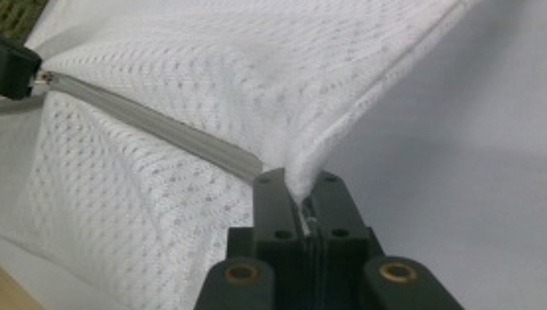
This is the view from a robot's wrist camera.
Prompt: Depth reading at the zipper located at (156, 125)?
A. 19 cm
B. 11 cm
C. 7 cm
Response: A

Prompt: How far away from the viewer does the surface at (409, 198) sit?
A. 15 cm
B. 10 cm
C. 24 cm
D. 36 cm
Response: A

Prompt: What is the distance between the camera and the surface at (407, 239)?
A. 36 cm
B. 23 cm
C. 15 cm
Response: C

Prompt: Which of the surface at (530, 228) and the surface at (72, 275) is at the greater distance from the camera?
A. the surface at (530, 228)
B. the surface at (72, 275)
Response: B

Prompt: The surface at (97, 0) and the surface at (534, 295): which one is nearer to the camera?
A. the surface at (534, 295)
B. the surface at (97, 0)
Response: A

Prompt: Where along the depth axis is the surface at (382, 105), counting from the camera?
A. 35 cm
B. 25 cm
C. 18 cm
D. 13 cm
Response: C

